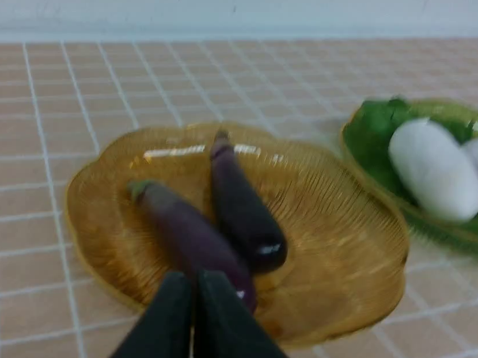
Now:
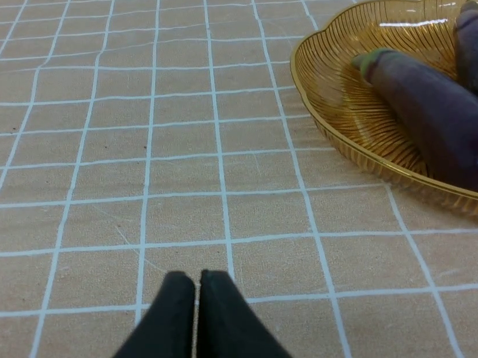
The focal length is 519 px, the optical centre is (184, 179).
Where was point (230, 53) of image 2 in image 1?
[11, 173]
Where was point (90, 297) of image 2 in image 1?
out of view
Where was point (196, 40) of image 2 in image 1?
out of view
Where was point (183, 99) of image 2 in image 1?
out of view
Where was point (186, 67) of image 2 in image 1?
out of view
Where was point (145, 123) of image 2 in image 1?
out of view
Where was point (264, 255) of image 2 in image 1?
out of view
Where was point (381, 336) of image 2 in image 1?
out of view
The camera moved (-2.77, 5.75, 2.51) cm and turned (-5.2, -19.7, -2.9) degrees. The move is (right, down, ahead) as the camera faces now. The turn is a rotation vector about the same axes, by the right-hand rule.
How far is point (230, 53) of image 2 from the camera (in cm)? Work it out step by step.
In image 1: (11, 173)
Lens distortion: small
With the camera's turn undone = (11, 173) rotated by (5.2, 19.7, 2.9) degrees = (197, 123)
Disparity in y = 123 − 53 = 70 px
Pixels from centre = 123 − 179 = -56 px
Depth = (focal length × move down − pixels from centre × move ahead) / disparity = (519 × 5.75 − (-56) × 2.51) / 70 = (2984.25 − (-140.56)) / 70 = 3124.81 / 70 = 44.6 cm
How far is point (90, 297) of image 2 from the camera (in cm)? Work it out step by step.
In image 1: out of view, so can't triangulate
Depth by eye ≈ 26.8 cm
